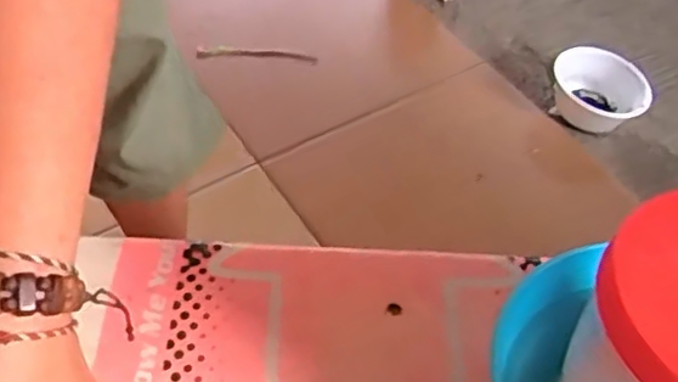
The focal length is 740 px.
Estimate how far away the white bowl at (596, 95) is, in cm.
110.9
